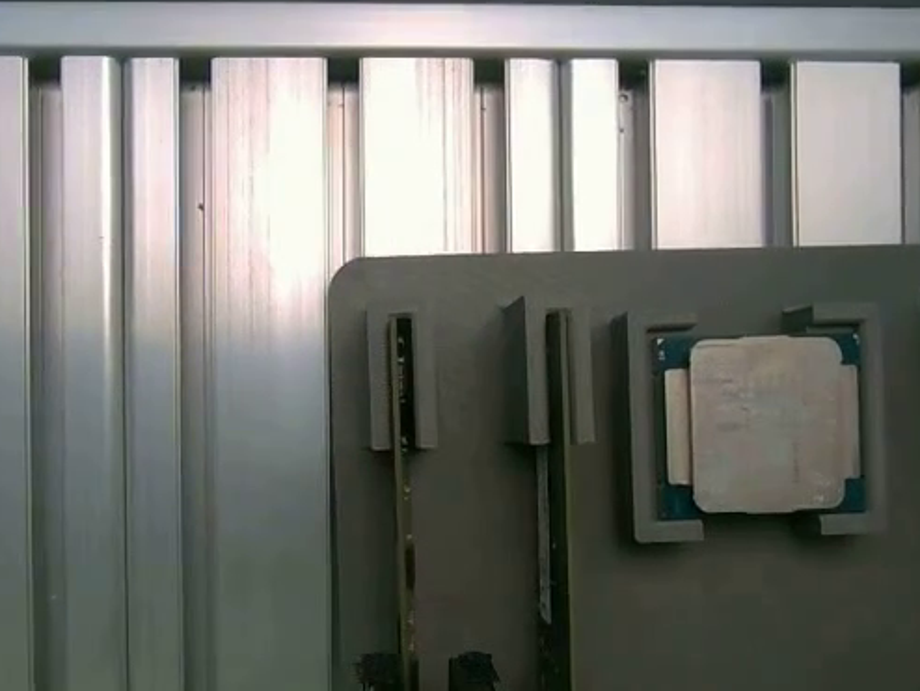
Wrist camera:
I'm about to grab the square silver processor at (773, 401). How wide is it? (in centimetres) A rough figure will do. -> I'd say 4 cm.
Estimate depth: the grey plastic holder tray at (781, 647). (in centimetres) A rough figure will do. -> 19 cm, roughly.
